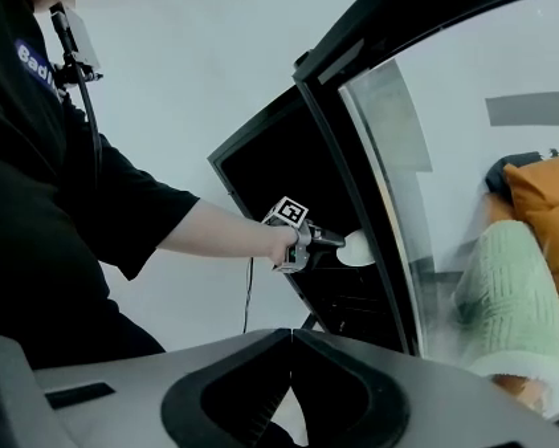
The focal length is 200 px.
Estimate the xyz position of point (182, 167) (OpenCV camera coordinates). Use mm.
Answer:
(-392, -229, 759)

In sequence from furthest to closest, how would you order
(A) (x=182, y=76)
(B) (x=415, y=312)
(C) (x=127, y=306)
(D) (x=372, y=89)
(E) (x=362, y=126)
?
(A) (x=182, y=76)
(C) (x=127, y=306)
(B) (x=415, y=312)
(E) (x=362, y=126)
(D) (x=372, y=89)

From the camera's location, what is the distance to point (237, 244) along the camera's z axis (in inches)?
14.78

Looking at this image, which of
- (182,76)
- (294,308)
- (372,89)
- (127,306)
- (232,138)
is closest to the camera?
(372,89)

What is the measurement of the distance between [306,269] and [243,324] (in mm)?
570

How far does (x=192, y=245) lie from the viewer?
0.340 meters

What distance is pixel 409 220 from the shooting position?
0.757ft

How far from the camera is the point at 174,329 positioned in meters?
0.704

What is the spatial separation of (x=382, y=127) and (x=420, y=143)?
1.79 inches

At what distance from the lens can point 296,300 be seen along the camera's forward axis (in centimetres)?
103.7

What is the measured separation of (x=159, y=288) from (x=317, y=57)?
814 mm

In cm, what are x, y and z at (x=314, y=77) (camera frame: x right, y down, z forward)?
(3.5, -15.2, 18.2)

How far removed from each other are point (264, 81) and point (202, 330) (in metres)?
1.097

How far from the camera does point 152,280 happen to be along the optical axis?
664mm

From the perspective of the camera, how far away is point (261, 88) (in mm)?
793

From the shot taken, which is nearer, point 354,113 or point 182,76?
point 354,113

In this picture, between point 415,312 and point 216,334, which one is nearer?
point 415,312

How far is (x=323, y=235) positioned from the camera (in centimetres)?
47.3

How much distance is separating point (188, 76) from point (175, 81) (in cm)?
6.6

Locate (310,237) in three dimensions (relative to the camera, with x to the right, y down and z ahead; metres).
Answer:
(0.069, 0.031, 0.440)

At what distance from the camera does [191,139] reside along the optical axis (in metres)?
0.775

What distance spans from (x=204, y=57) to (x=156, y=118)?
1.284 feet

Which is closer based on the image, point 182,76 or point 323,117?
point 323,117
